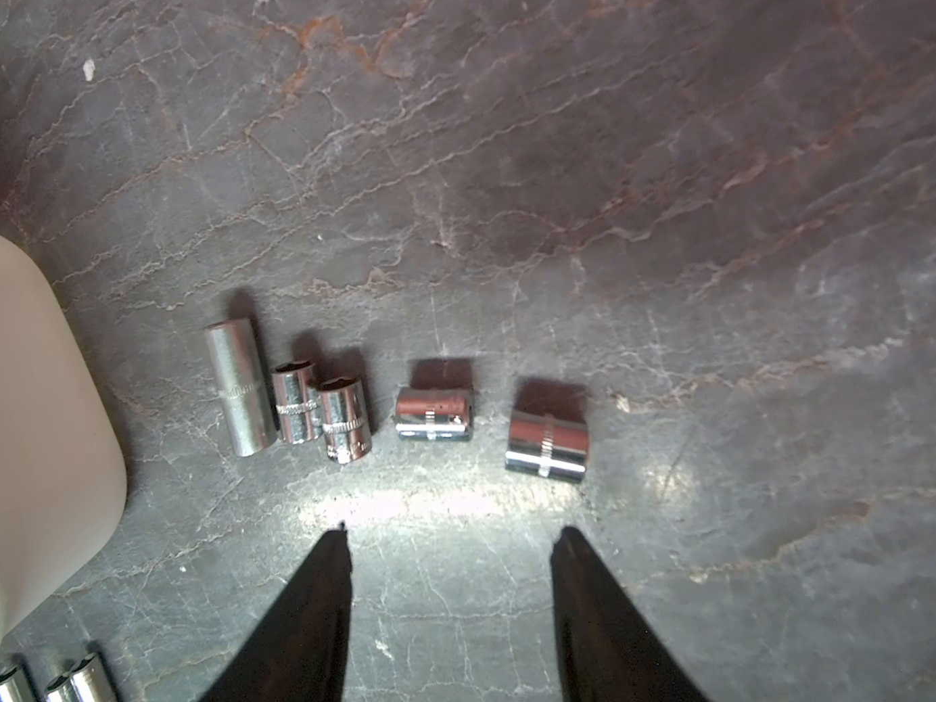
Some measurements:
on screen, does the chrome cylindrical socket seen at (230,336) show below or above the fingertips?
above
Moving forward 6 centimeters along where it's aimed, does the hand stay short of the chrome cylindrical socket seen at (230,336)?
yes
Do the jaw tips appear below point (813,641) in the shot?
no
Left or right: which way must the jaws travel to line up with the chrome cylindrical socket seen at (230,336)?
left
